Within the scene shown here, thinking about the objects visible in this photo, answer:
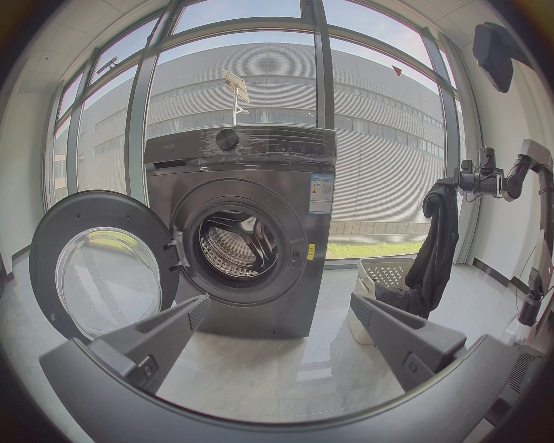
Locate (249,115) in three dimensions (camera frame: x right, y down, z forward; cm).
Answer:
(-19.4, -73.3, 89.2)

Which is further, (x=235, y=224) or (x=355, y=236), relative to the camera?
(x=355, y=236)

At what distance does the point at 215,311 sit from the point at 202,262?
0.225 meters

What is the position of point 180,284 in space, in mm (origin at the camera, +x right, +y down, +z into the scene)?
(-377, 245, 497)

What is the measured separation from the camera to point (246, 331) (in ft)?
1.892

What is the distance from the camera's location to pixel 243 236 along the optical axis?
481 millimetres

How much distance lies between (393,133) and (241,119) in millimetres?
1191

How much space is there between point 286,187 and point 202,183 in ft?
0.789

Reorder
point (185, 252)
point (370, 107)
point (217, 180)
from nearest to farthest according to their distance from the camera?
point (217, 180), point (185, 252), point (370, 107)

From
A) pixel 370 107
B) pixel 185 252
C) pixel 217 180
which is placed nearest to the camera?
pixel 217 180

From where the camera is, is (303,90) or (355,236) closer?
(303,90)

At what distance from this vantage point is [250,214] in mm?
452

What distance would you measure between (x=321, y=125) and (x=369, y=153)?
0.441 metres

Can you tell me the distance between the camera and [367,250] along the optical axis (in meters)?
1.217

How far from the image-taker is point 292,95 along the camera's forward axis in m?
0.863

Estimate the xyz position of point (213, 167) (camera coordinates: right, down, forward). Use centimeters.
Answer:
(-17.8, -15.1, 38.5)

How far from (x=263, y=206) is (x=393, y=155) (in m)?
1.226

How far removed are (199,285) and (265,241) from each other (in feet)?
1.049

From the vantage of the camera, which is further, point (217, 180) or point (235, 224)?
point (235, 224)

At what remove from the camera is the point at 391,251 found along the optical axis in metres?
1.230

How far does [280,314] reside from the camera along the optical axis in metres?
0.544

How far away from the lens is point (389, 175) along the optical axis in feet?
3.323

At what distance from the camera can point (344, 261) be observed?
4.015ft
